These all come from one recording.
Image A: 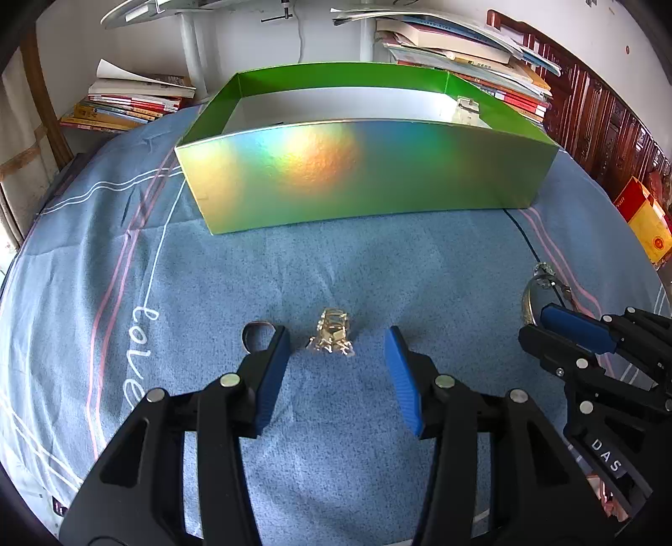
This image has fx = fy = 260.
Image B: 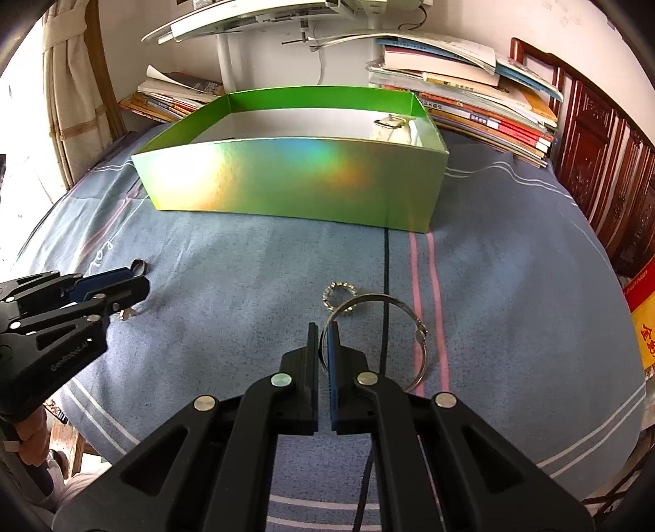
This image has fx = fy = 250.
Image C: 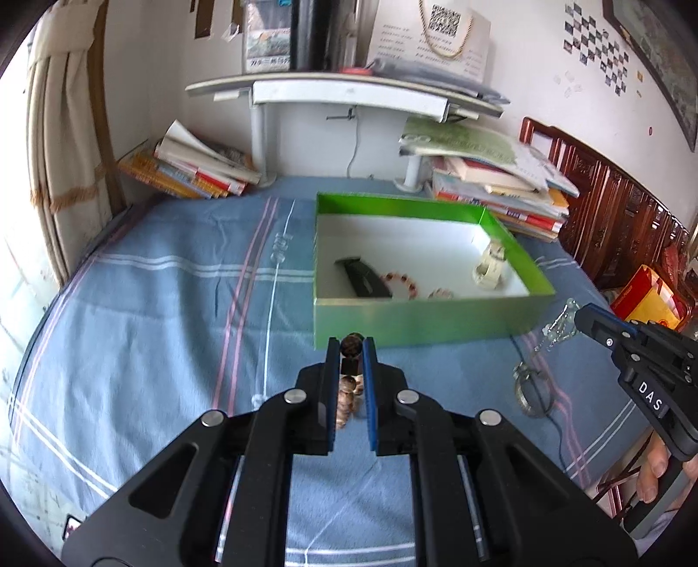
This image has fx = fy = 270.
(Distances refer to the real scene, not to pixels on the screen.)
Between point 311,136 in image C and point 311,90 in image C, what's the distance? 320 millimetres
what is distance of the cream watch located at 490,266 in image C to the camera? 317 millimetres
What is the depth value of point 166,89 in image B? 384 millimetres
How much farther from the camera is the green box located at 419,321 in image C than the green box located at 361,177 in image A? 93 millimetres
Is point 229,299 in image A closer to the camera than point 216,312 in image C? yes
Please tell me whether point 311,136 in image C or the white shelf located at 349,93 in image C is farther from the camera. point 311,136 in image C
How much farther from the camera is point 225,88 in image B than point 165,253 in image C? 126 millimetres
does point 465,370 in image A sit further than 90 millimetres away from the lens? yes
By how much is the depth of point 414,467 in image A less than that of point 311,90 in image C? 177 millimetres
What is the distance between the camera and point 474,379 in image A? 114 millimetres
